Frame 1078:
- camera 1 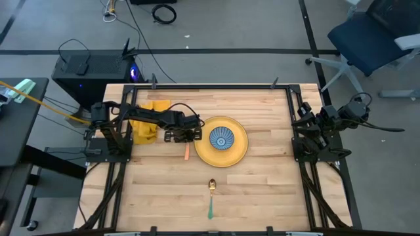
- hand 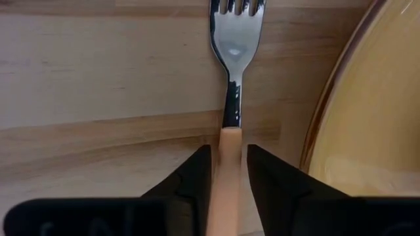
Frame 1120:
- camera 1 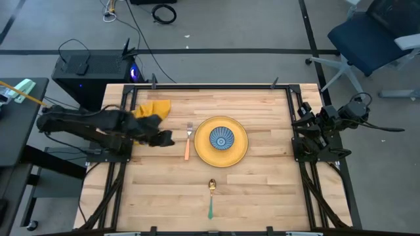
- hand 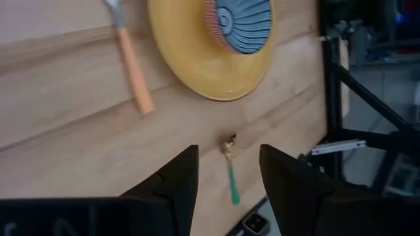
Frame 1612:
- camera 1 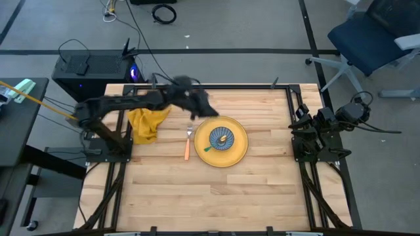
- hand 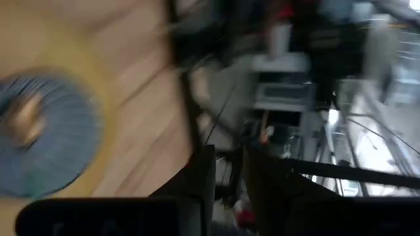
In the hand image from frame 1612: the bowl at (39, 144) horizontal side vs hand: left
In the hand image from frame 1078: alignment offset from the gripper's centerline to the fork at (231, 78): left: 0.002 meters and up: 0.041 meters
